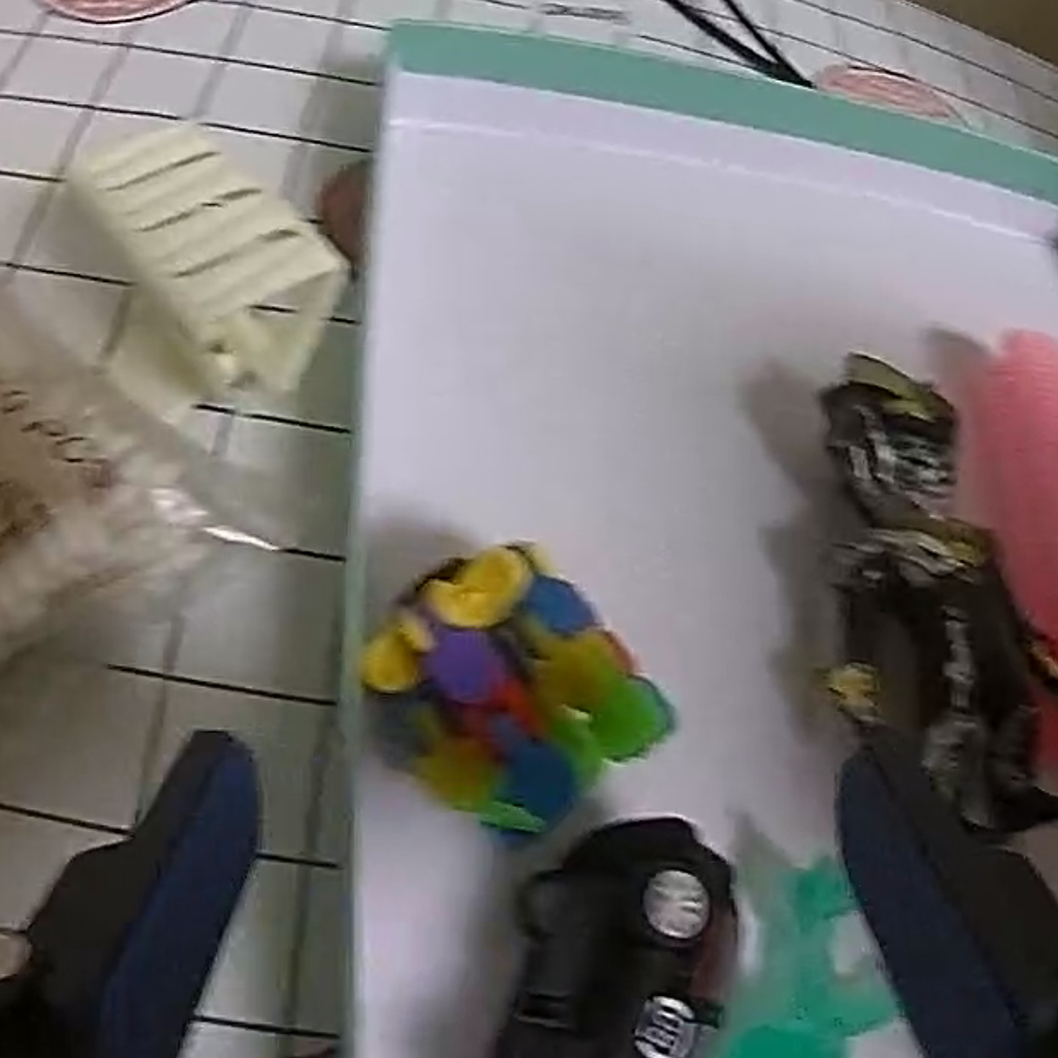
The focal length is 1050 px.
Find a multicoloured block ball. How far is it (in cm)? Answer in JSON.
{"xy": [512, 692], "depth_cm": 15.1}
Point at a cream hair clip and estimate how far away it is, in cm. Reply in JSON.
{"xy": [214, 254], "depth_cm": 16.9}
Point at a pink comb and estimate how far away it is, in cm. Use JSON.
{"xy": [1053, 504], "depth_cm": 21.7}
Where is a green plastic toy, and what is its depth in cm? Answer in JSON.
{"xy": [784, 1034], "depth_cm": 15.7}
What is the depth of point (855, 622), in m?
0.194
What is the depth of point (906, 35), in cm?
37.3
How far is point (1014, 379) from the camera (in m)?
0.239
